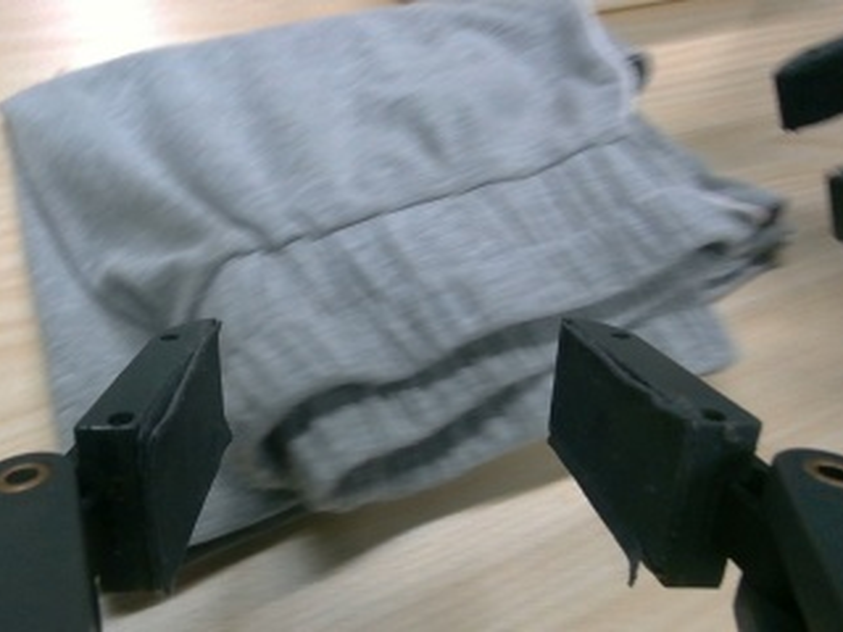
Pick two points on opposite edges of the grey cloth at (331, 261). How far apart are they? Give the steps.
Real span ≈ 23.1 cm
Opposite edges: (42, 327), (712, 175)
Span in the image = √((712 - 42)² + (327 - 175)²) = 687 px
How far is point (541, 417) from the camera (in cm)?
13.6
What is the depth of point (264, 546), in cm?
13.2
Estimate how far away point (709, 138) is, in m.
0.254
